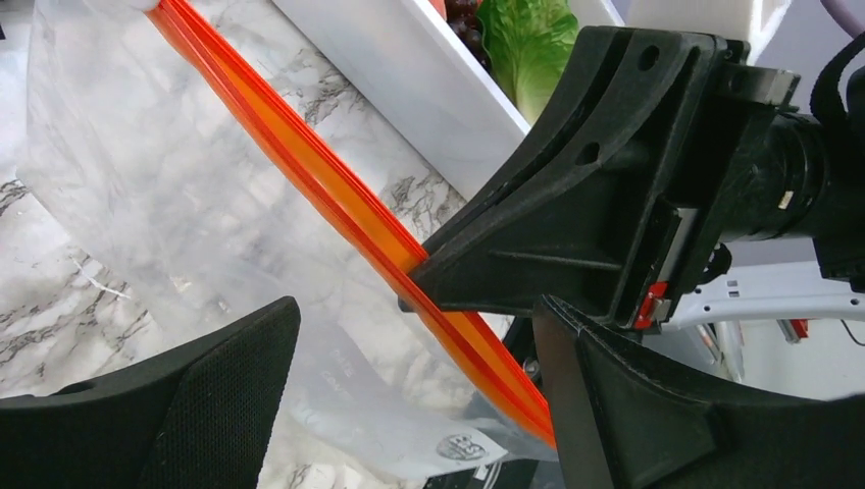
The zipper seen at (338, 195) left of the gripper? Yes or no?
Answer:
yes
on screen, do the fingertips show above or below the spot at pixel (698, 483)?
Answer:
The fingertips appear above the spot at pixel (698, 483) in the frame.
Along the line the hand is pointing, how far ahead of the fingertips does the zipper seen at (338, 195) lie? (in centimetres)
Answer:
2.6 centimetres ahead.
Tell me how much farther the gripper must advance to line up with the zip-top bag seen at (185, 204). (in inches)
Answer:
Around 6.1 inches to go.
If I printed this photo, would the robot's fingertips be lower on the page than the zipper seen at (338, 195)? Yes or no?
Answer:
Yes.
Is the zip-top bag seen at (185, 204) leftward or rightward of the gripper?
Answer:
I'm going with left.
